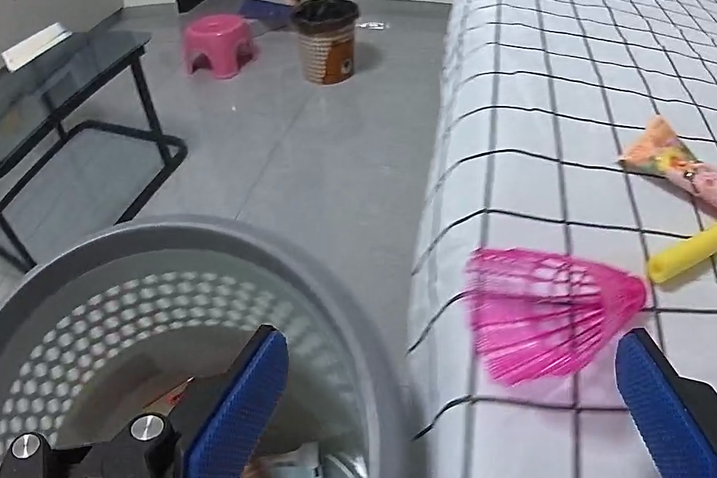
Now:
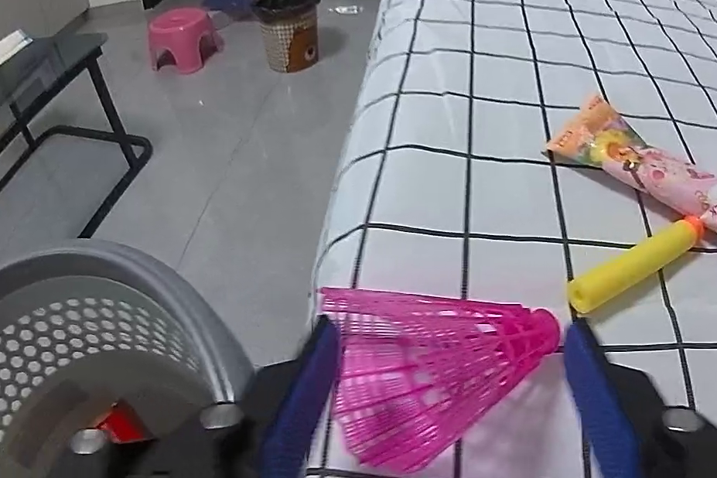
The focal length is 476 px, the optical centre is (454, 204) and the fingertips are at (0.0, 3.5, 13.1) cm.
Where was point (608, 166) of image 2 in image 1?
[670, 175]
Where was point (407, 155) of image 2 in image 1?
[511, 158]
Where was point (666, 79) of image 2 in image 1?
[708, 107]
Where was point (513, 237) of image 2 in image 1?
[601, 226]
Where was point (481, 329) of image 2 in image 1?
[588, 290]
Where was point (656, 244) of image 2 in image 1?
[708, 236]
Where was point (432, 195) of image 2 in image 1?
[535, 190]
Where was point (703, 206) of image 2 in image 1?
out of view
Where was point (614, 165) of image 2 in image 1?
[675, 174]
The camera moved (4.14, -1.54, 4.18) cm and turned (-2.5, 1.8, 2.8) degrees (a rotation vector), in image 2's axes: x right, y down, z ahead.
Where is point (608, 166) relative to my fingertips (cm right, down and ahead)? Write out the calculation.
Match in image 1: (670, 175)
Lens distortion: too large to triangulate
Estimated depth ≈ 19.8 cm
Right of the camera ≈ 6.7 cm
Down from the camera ≈ -1.7 cm
Offset = (right, down, depth) - fingertips = (6.7, -1.7, 19.8) - (0.0, 3.5, 13.1) = (6.7, -5.2, 6.7) cm
Is that point where the fingertips would close? no
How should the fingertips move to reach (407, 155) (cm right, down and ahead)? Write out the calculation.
Match in image 1: (511, 158)
Lens distortion: small
Corrected for the turn = (511, 158) rotated by (2.5, -1.8, -2.8) degrees = (493, 135)
Parallax in x = 493 - 407 = 86 px
Pixels from centre = 493 - 454 = 39 px
Depth = (focal length * move right - pixels from centre * move ahead) / parallax = (476 * 4.14 - 39 * 4.18) / 86 = (1970.64 - 163.02) / 86 = 1807.62 / 86 = 21.0 cm
Right of the camera = (x - centre x) * depth / focal length = (407 - 454) * 21.0 / 476 = -2.1 cm
Down from the camera = (y - centre y) * depth / focal length = (155 - 204) * 21.0 / 476 = -2.2 cm
Offset = (right, down, depth) - fingertips = (-2.1, -2.2, 21.0) - (0.0, 3.5, 13.1) = (-2.1, -5.7, 7.9) cm
Is that point where the fingertips would close? no
